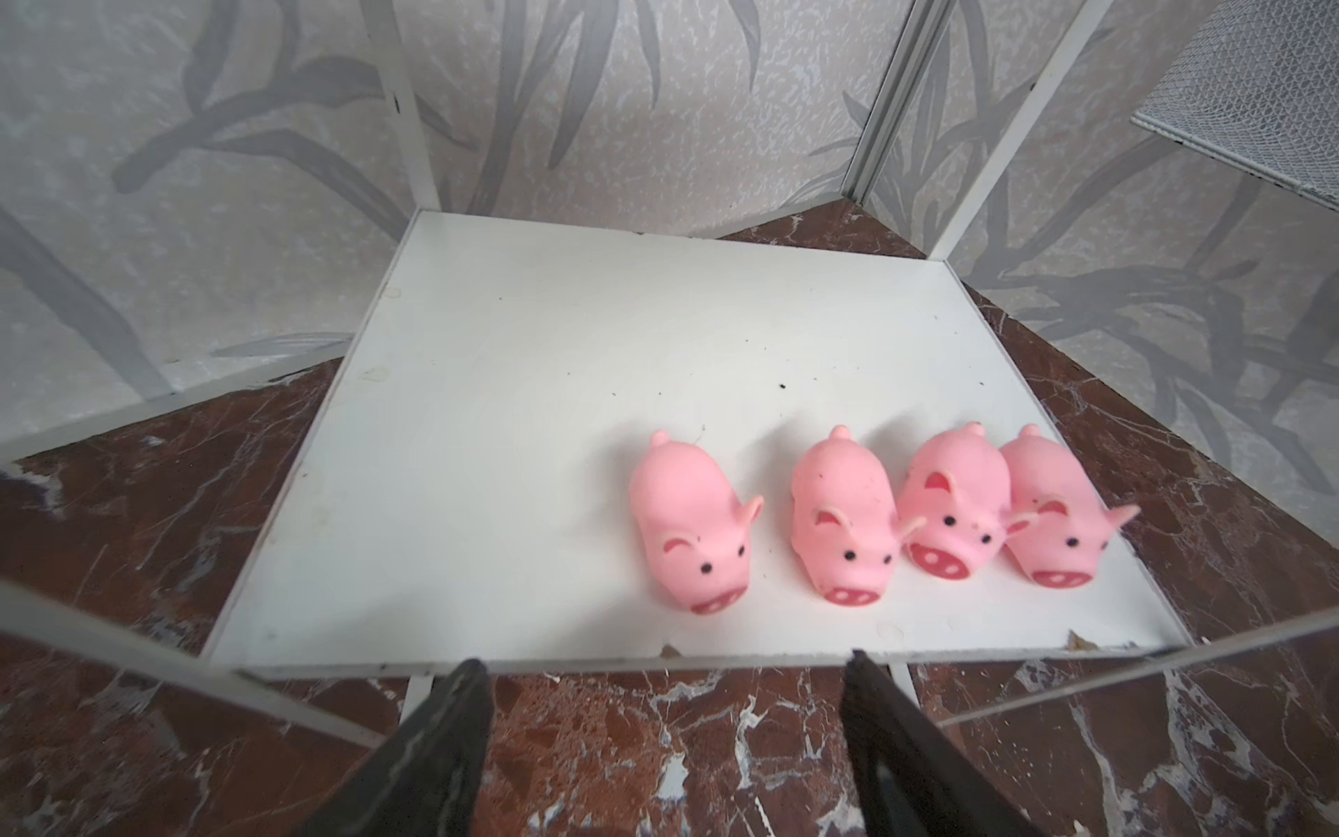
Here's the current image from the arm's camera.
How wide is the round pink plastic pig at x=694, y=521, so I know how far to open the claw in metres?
0.040
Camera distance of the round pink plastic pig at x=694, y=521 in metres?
0.126
